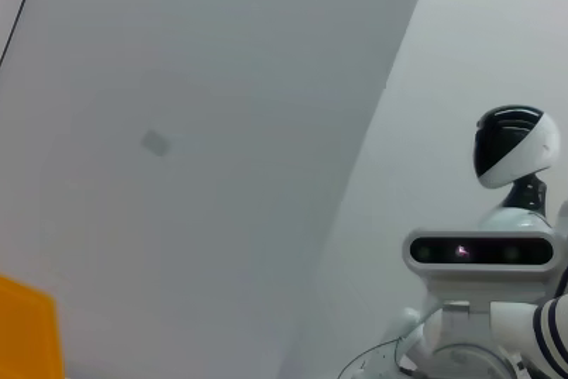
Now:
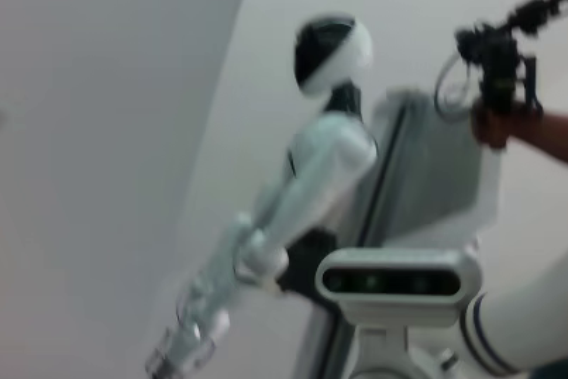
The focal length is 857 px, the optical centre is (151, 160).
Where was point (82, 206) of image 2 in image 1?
[220, 221]
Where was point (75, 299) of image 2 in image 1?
[208, 309]
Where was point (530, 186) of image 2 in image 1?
out of view
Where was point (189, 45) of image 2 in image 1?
[331, 77]
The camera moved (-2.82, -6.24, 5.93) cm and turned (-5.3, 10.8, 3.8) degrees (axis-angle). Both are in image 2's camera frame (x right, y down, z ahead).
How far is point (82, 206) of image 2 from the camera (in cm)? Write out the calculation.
In image 1: (220, 221)
Lens distortion: small
With the camera's turn undone = (220, 221) rotated by (5.3, -10.8, -3.8) degrees = (59, 142)
Disparity in y = 142 - 206 = -64 px
Pixels from centre = 142 - 160 = -18 px
Depth = (focal length * move down - pixels from centre * move ahead) / disparity = (857 * (-6.24) - (-18) * 5.93) / (-64) = (-5347.68 - (-106.74)) / (-64) = -5240.94 / (-64) = 81.9 cm
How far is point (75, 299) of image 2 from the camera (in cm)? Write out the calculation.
In image 1: (208, 309)
Lens distortion: small
With the camera's turn undone = (208, 309) rotated by (5.3, -10.8, -3.8) degrees = (53, 230)
Disparity in y = 230 - 299 = -69 px
Pixels from centre = 230 - 160 = 70 px
Depth = (focal length * move down - pixels from centre * move ahead) / disparity = (857 * (-6.24) - 70 * 5.93) / (-69) = (-5347.68 - 415.1) / (-69) = -5762.78 / (-69) = 83.5 cm
